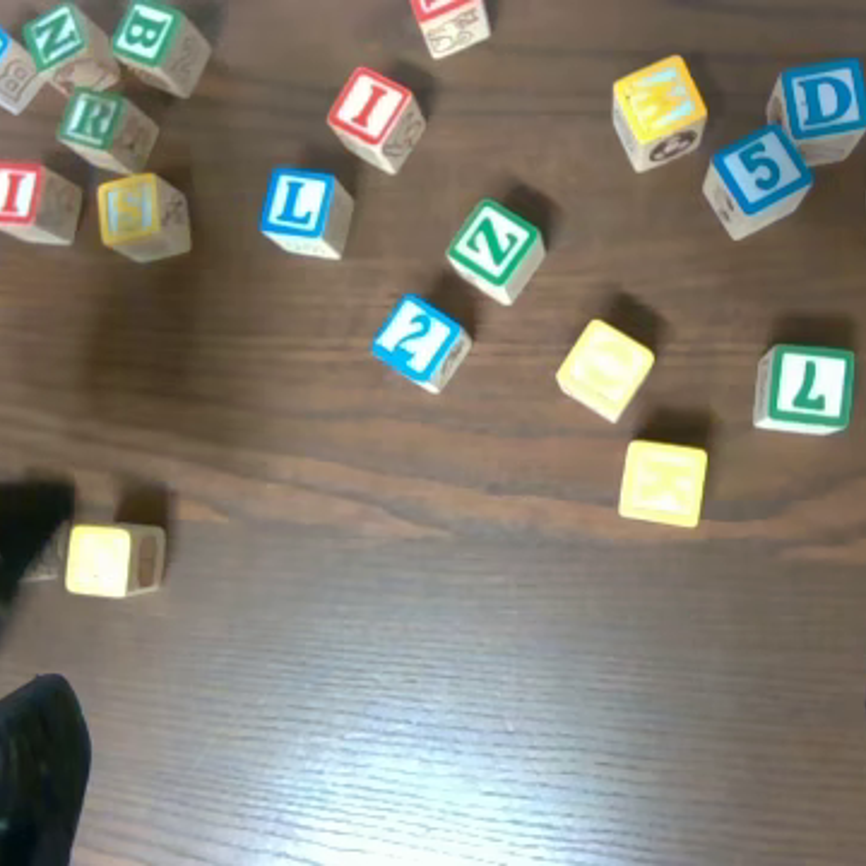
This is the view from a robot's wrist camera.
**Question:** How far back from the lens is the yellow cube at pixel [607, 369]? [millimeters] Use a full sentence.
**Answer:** In camera coordinates, the yellow cube at pixel [607, 369] has a depth of 315mm.

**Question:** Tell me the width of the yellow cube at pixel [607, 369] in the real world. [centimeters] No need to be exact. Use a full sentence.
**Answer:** To grasp the yellow cube at pixel [607, 369], the gripper must open about 3cm.

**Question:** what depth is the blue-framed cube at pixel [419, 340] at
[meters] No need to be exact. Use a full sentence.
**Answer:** Along the camera's viewing axis, the blue-framed cube at pixel [419, 340] is 0.33m out.

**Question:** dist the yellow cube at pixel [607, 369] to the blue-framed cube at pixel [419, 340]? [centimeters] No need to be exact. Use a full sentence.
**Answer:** The 3D distance between the yellow cube at pixel [607, 369] and the blue-framed cube at pixel [419, 340] comes to 8cm.

